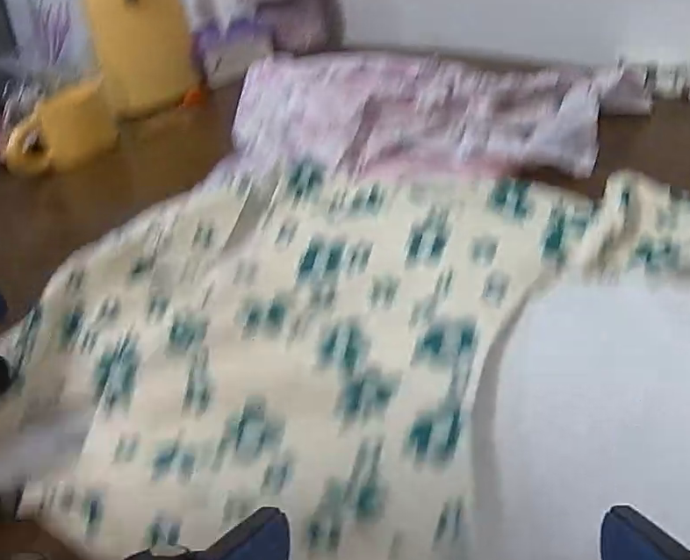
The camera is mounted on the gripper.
(1) Pixel <434, 427> — depth? Give it in inches.
Solution: 10.8 inches
(2) Would you say the yellow cup seen at <66, 125> lies more than 16 inches from where the camera is? Answer yes or no.
Solution: Yes
(3) depth from camera for the yellow jug seen at <136, 20>
Give it in inches.
Solution: 31.2 inches
(4) Tell me the distance between the camera and pixel <111, 103>. Give it in inches.
Solution: 33.3 inches
(5) Tell me the distance between the camera and pixel <298, 259>. Give it in inches.
Solution: 15.9 inches
(6) In this picture, how far from the camera is pixel <225, 260>? Give it in inches.
Solution: 16.4 inches
(7) Is the separation between pixel <32, 285> and the camera under 10 inches? Answer yes or no.
Solution: No
(8) For this image, is the camera closer to pixel <477, 501> or not, when compared with pixel <322, 92>? Answer yes or no.
Solution: Yes
